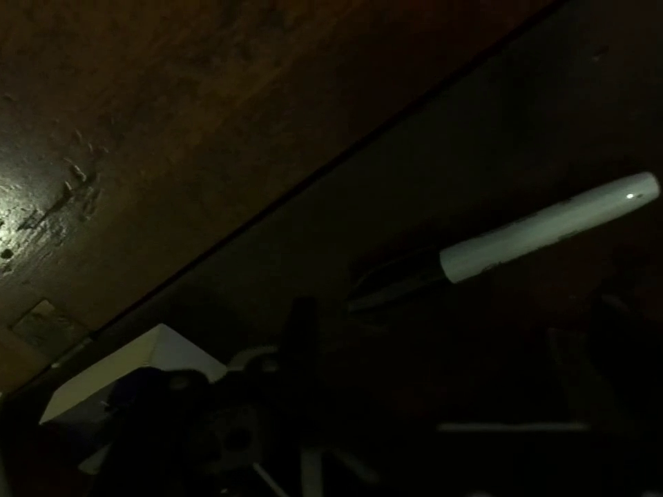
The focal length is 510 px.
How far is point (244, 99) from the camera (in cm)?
19.4
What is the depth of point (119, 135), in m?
0.21
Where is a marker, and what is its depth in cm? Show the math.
Position in the image: (518, 240)
Endpoints: (346, 300), (659, 187)
Size in the image = √((659 - 346)² + (300 - 187)²) = 333 px
Actual size ≈ 13.8 cm
Depth = focal length × actual size / size in the image = 510 × 13.8 / 333 = 21.1 cm
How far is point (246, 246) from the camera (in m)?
0.24
